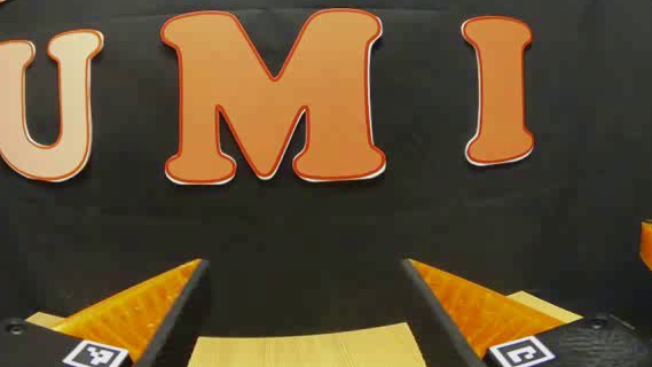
farther one between the surface at (x=251, y=262) and the surface at (x=206, y=37): surface at (x=251, y=262)
the surface at (x=159, y=211) z distance from camera (cm): 76.9
the surface at (x=79, y=107) depth estimate (cm): 67.8
the surface at (x=7, y=41) camera depth (cm): 60.7
